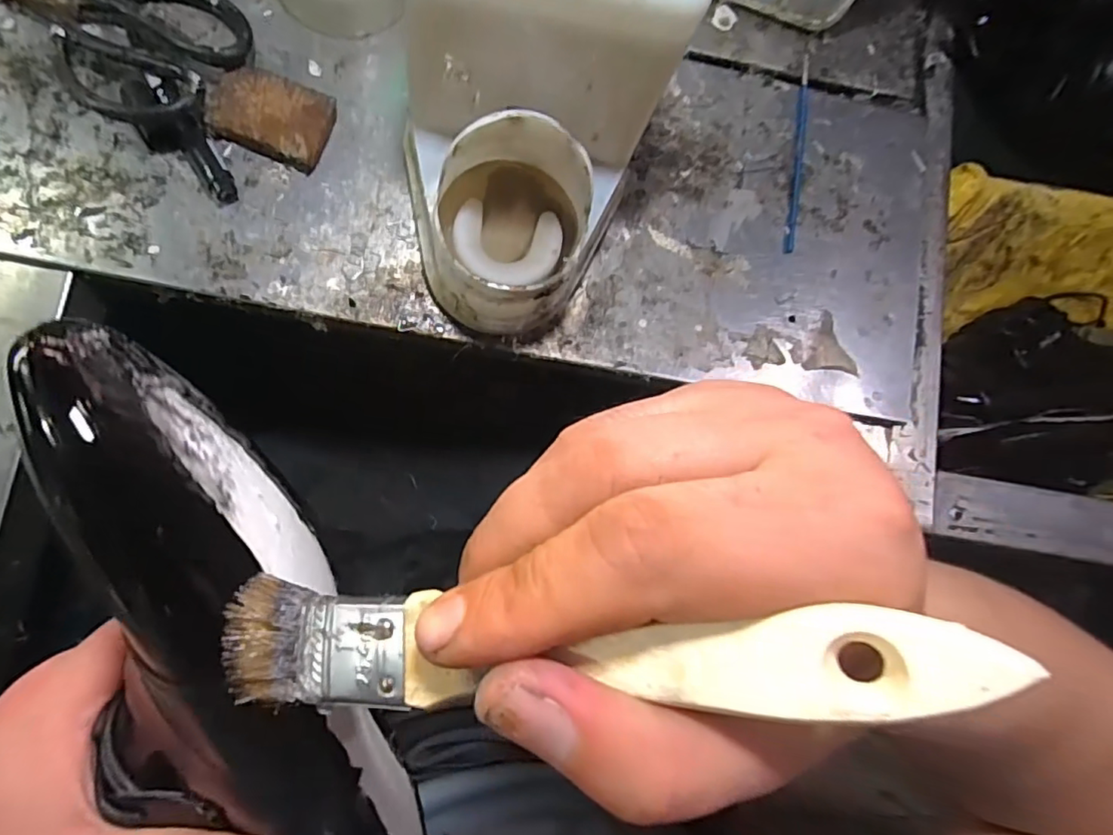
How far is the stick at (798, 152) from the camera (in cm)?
40.4
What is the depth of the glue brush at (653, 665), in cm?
11.0
